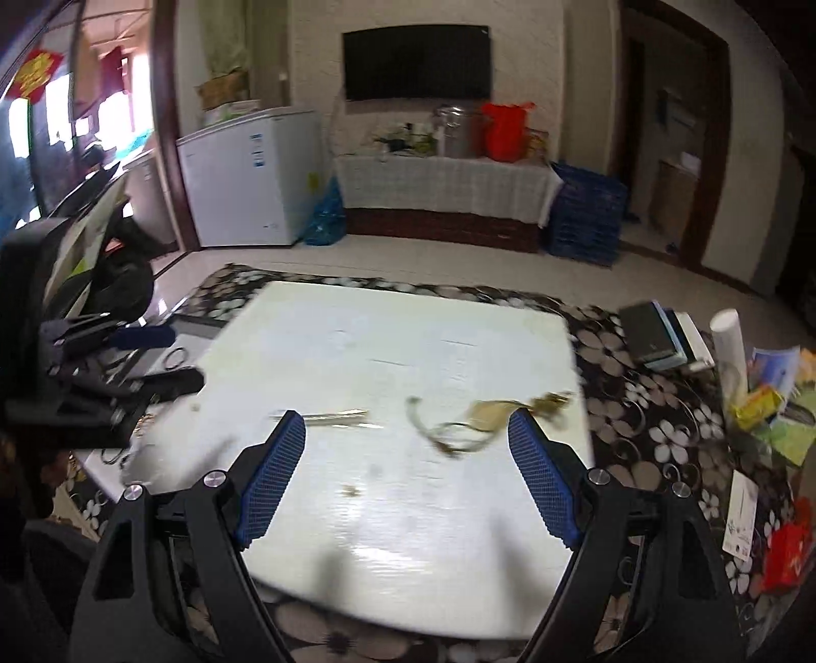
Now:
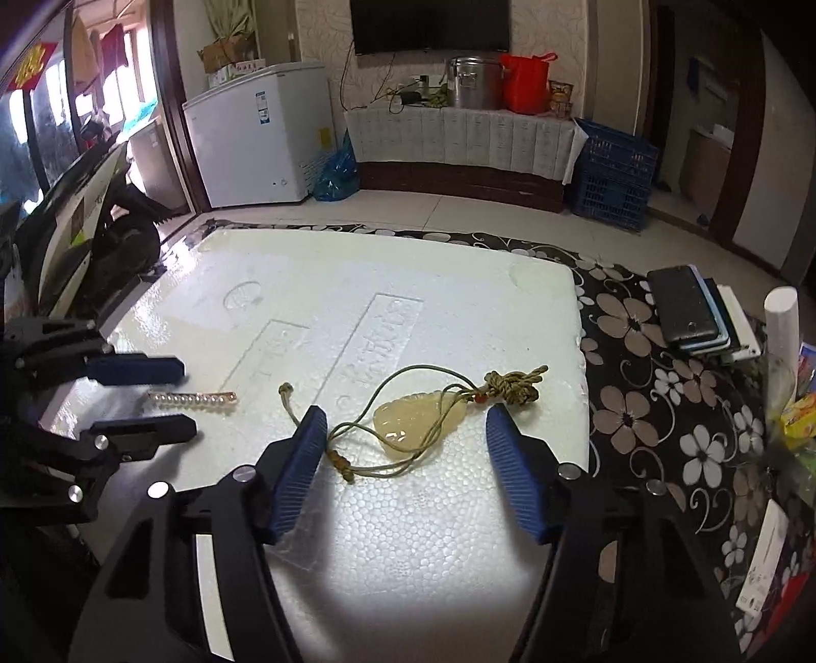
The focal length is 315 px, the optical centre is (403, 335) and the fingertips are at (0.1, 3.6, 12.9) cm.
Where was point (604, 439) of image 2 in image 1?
[592, 435]
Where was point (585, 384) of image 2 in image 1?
[581, 400]
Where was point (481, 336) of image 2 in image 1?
[512, 371]
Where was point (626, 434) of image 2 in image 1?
[608, 430]
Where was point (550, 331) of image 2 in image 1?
[554, 363]
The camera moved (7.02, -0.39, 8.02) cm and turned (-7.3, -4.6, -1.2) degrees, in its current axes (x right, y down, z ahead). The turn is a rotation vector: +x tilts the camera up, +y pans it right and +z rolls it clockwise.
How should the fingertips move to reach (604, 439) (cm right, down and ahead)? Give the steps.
Match in image 1: (592, 435)
Lens distortion: too large to triangulate
Depth ≈ 19.8 cm
Right of the camera ≈ 15.6 cm
Down from the camera ≈ 8.1 cm
Offset = (right, down, depth) − fingertips = (15.6, 8.1, 19.8) − (0.1, 3.6, 12.9) = (15.5, 4.5, 6.9) cm
Between the fingers? no
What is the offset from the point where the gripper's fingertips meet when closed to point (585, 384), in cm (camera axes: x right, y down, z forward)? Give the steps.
Match in image 1: (581, 400)
Lens distortion: too large to triangulate
Depth ≈ 13.1 cm
Right of the camera ≈ 8.7 cm
Down from the camera ≈ 2.4 cm
Offset = (right, down, depth) − fingertips = (8.7, 2.4, 13.1) − (0.1, 3.6, 12.9) = (8.6, -1.2, 0.2) cm
Between the fingers? no
